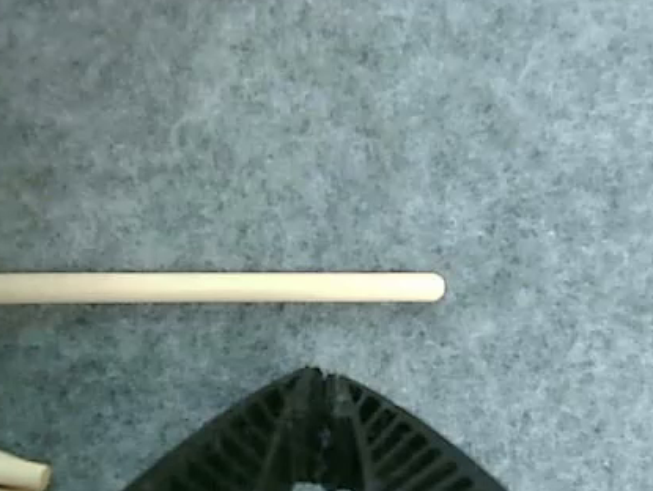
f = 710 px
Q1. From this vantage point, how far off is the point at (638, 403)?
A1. 13.7cm

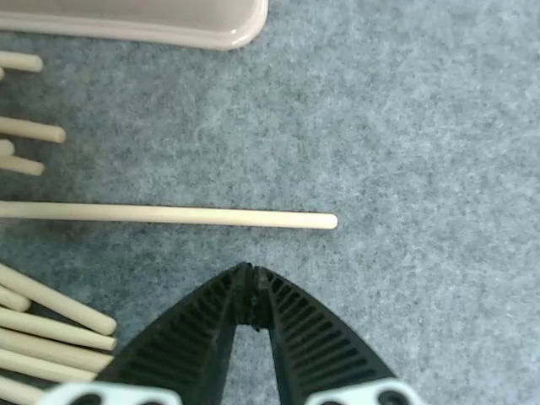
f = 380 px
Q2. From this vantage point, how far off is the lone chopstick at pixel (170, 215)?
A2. 13.5cm

